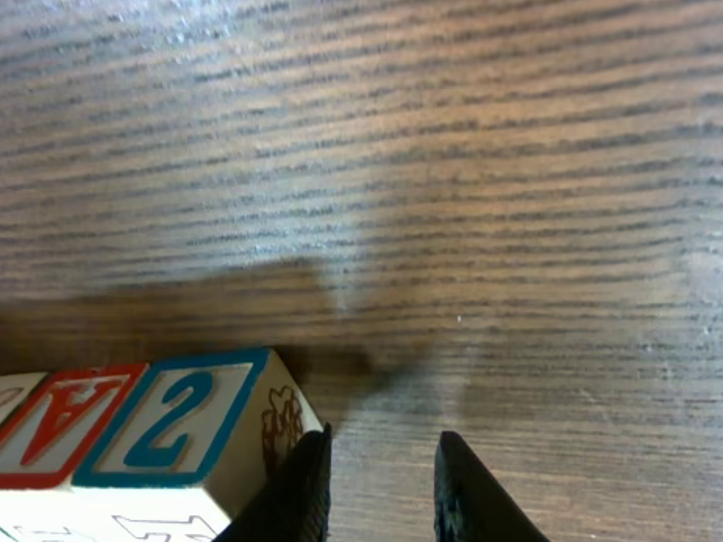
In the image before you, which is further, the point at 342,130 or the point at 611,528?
the point at 611,528

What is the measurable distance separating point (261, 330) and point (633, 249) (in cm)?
6.3

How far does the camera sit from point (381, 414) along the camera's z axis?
0.102 meters

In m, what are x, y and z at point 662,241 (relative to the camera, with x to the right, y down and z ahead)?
(0.040, -0.004, 0.066)

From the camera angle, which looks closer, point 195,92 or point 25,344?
point 195,92

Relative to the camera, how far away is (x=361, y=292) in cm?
8.3

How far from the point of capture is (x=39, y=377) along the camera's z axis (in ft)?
0.380

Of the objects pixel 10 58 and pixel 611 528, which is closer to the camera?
pixel 10 58

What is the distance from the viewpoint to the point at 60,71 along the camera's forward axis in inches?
2.79

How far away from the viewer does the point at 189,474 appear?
76 millimetres

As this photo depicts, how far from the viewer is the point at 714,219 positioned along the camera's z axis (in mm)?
62

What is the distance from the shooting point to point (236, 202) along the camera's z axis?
7.8 cm

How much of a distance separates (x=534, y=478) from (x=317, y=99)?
87 millimetres

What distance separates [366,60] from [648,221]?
42 millimetres

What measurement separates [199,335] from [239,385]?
0.59 inches

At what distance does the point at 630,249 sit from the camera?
0.068 m

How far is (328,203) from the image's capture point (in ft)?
0.243

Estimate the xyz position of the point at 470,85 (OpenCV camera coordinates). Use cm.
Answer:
(1.3, -2.2, 6.0)

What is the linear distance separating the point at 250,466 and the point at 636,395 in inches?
2.58

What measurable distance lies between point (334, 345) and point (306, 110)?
0.142 feet

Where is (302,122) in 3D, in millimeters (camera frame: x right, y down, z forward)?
(-8, -20, 67)
